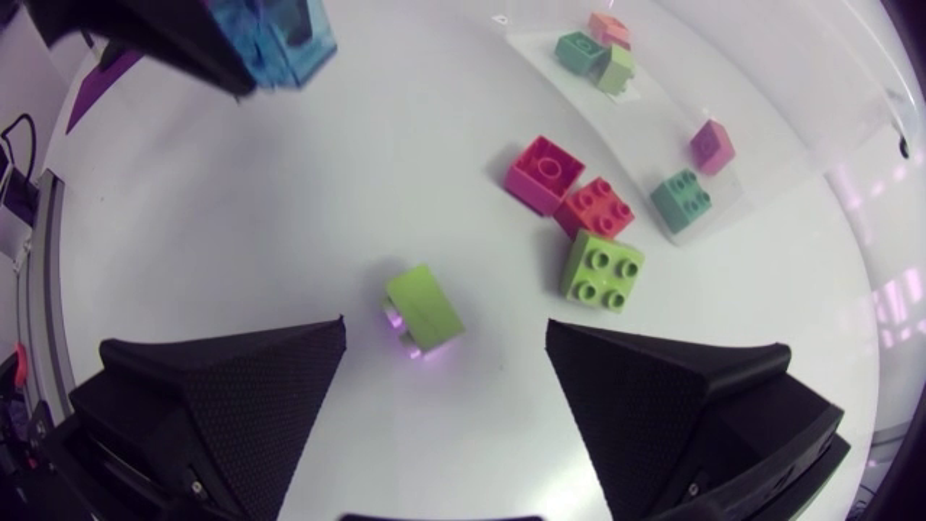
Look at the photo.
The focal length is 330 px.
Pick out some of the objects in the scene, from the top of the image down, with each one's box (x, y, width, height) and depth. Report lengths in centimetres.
lime green toy block: [556, 32, 50, 43]; 21.5 cm
lime green toy block: [596, 45, 39, 51]; 20.3 cm
pink toy block: [504, 136, 81, 80]; 16.3 cm
lime green toy block: [651, 169, 61, 64]; 16.2 cm
red toy block: [554, 178, 81, 61]; 16.0 cm
lime green toy block: [561, 229, 84, 84]; 13.8 cm
lime green toy block: [383, 265, 81, 92]; 12.3 cm

